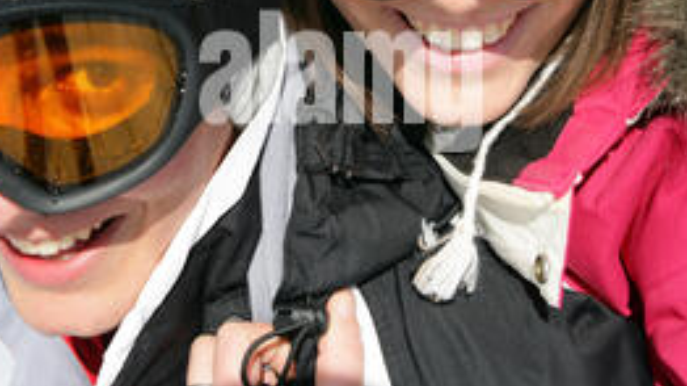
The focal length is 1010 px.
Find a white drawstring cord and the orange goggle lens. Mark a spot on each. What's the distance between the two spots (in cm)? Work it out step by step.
White drawstring cord: pixel (462, 237), depth ~ 47.9 cm
Orange goggle lens: pixel (9, 98), depth ~ 44.8 cm
Difference in the image plane ~ 21.5 cm
Depth difference = 47.9 - 44.8 = 3.1 cm
Total distance = sqrt(difference in the image plane**2 + depth difference**2) = sqrt(21.5**2 + 3.1**2) = 21.7 cm
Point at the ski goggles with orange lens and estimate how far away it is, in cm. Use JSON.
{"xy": [11, 85], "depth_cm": 44.2}
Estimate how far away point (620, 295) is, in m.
0.511
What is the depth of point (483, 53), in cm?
48.5
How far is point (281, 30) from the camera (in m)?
0.506
